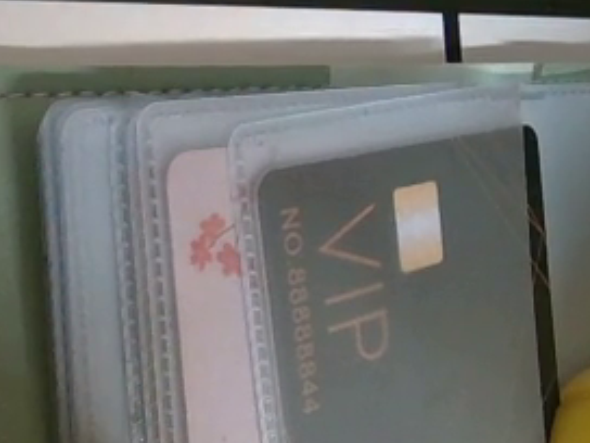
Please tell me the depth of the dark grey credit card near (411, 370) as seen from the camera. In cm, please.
Approximately 11.5 centimetres

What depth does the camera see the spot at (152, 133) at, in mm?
Approximately 90 millimetres

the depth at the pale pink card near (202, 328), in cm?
Approximately 9.3 centimetres

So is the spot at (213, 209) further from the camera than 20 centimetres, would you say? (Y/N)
N

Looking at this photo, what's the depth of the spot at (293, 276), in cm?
Approximately 10.2 centimetres

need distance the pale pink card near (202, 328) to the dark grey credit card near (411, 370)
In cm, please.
Approximately 3.4 centimetres

